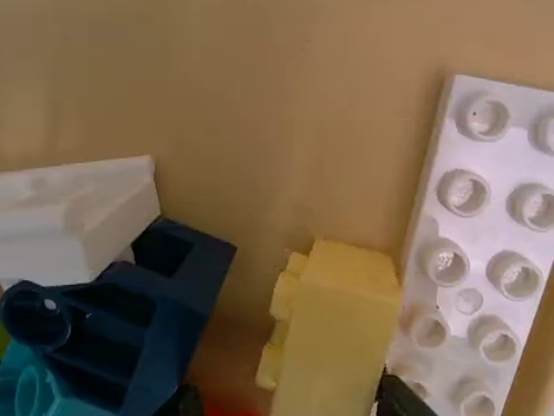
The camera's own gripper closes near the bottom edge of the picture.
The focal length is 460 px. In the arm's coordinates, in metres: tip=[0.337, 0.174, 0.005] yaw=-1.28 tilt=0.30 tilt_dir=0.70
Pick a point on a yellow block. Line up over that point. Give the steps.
Yellow block: at (339, 345)
Where the gripper would land: (290, 403)
Error right in the picture ≈ 0.010 m
Error up in the picture ≈ 0.013 m
Picture right, in the arm's axes = (cos(yaw), sin(yaw)) = (cos(-1.28), sin(-1.28)) = (0.287, -0.958)
Picture up, in the arm's axes = (-sin(yaw), cos(yaw)) = (0.958, 0.287)
Move = error right · picture right + error up · picture up = 0.010 · (0.287, -0.958) + 0.013 · (0.958, 0.287) = (0.015, -0.006) m
New position = tip + move = (0.337, 0.174) + (0.015, -0.006) = (0.352, 0.168) m
Distance to move = √(0.015² + (-0.006)²) = 0.016 m
Already lined up (within 0.02 m)? 0.016 < 0.02, so yes
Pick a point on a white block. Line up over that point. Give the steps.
White block: at (494, 226)
Where the gripper would land: (290, 403)
Error right in the picture ≈ 0.045 m
Error up in the picture ≈ 0.034 m
Picture right, in the arm's axes = (cos(yaw), sin(yaw)) = (cos(-1.28), sin(-1.28)) = (0.287, -0.958)
Picture up, in the arm's axes = (-sin(yaw), cos(yaw)) = (0.958, 0.287)
Move = error right · picture right + error up · picture up = 0.045 · (0.287, -0.958) + 0.034 · (0.958, 0.287) = (0.045, -0.033) m
New position = tip + move = (0.337, 0.174) + (0.045, -0.033) = (0.382, 0.141) m
Distance to move = √(0.045² + (-0.033)²) = 0.056 m
Already lined up (within 0.02 m)? 0.056 ≥ 0.02, so no
